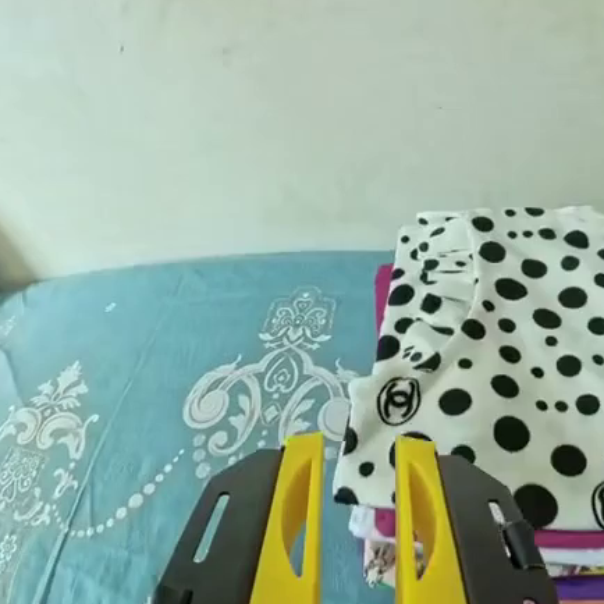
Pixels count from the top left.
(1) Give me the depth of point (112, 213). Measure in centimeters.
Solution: 79.6
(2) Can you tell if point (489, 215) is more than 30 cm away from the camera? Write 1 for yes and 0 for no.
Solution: 1
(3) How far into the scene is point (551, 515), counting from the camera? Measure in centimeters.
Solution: 17.5
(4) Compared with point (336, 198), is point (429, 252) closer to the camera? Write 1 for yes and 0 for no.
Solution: 1
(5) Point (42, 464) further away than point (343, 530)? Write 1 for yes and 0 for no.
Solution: 1
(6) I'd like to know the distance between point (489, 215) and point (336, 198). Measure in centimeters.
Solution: 32.0
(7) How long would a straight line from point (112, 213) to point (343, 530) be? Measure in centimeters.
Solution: 76.7
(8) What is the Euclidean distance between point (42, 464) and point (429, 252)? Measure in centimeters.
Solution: 56.9
